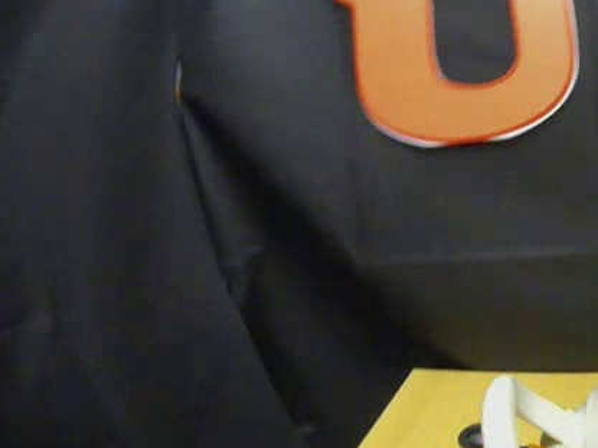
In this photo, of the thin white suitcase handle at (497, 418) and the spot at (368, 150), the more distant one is the spot at (368, 150).
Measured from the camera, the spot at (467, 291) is 20.6 in away.
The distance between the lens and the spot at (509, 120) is 18.0 in.
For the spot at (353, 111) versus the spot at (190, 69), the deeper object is the spot at (190, 69).
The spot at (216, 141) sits 25.8 in from the camera.
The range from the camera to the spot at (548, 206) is 17.6 in.
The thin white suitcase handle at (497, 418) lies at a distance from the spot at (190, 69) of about 26.6 in.
